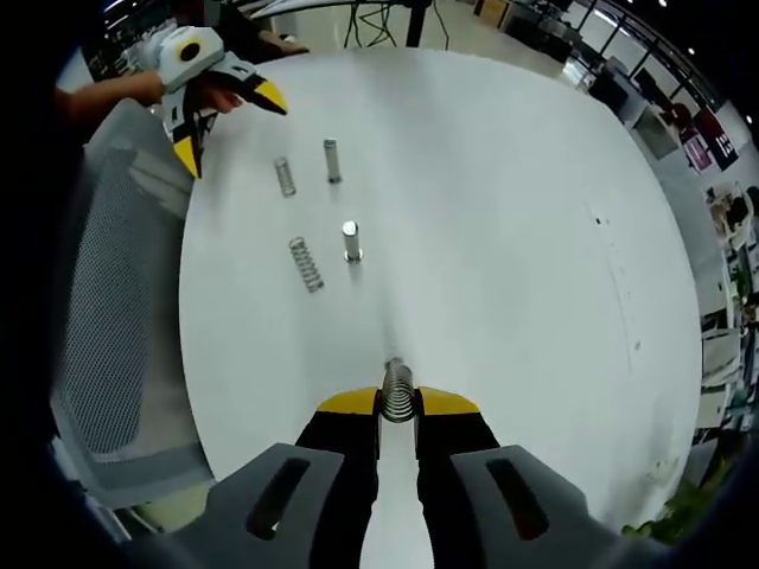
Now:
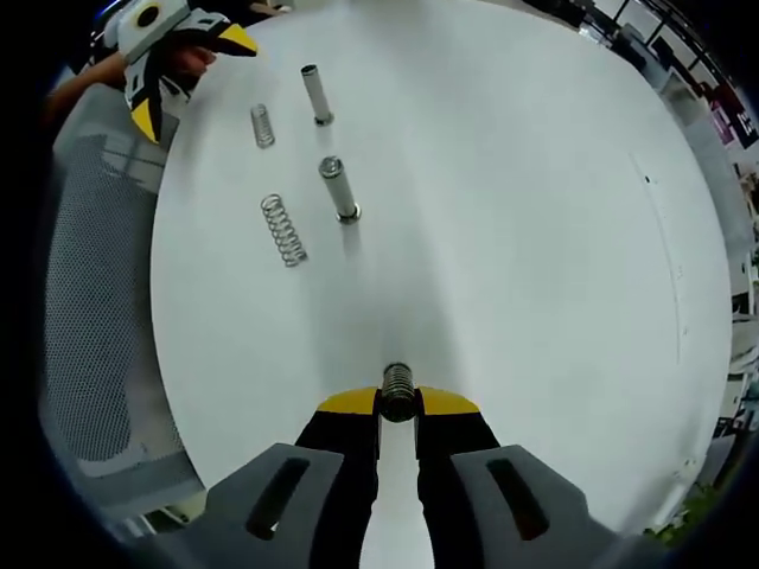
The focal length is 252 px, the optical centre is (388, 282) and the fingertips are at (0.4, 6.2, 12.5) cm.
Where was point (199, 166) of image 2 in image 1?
[226, 201]
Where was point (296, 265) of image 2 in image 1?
[314, 291]
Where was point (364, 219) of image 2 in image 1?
[365, 261]
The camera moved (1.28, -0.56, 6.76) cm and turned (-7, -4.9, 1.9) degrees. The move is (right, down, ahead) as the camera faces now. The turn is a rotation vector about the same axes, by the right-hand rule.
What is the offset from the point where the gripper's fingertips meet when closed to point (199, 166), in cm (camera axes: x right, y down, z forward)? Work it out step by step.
Match in image 1: (226, 201)
Lens distortion: too large to triangulate
Depth ~ 17.2 cm
Right of the camera ~ -18.2 cm
Down from the camera ~ -11.1 cm
From the fingertips = (right, down, depth) - fingertips = (-18.2, -11.1, 17.2) - (0.4, 6.2, 12.5) = (-18.6, -17.3, 4.7) cm
Between the fingers? no
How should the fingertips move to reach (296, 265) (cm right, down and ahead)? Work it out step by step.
Match in image 1: (314, 291)
Lens distortion: small
Without the rotation = (314, 291) rotated by (7, 4.9, -1.9) degrees = (337, 262)
Parallax in x = 337 - 296 = 41 px
Pixels from centre = 337 - 388 = -51 px
Depth = (focal length * move right - pixels from centre * move ahead) / parallax = (252 * 1.28 - (-51) * 6.76) / 41 = (322.56 - (-344.76)) / 41 = 667.32 / 41 = 16.3 cm
Right of the camera ~ -6.3 cm
Down from the camera ~ -1.1 cm
From the fingertips = (right, down, depth) - fingertips = (-6.3, -1.1, 16.3) - (0.4, 6.2, 12.5) = (-6.7, -7.3, 3.8) cm
Between the fingers? no
